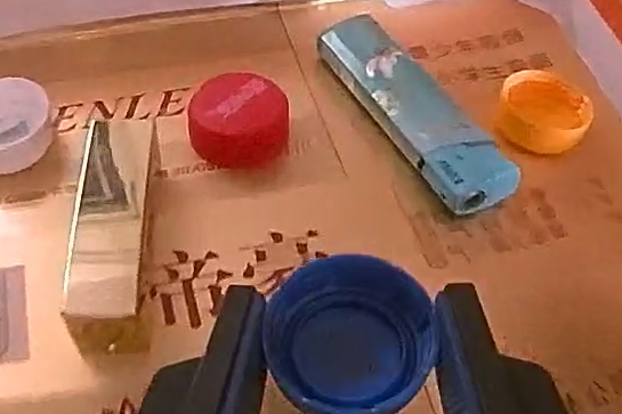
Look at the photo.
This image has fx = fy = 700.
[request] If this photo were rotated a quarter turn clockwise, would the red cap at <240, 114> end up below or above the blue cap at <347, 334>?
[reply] above
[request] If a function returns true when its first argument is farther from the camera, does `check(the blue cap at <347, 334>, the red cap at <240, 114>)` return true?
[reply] no
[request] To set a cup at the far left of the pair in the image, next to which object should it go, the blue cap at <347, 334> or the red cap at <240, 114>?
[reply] the red cap
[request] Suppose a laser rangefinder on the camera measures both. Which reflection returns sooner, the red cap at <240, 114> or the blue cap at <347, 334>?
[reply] the blue cap
